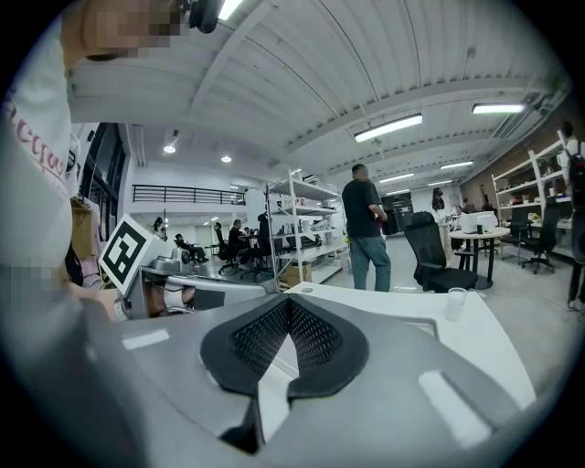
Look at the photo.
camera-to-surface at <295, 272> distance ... 1.57 meters
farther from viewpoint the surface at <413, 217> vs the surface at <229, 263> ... The surface at <229, 263>
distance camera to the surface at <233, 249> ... 2.23 meters
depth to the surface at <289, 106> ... 1.30 meters
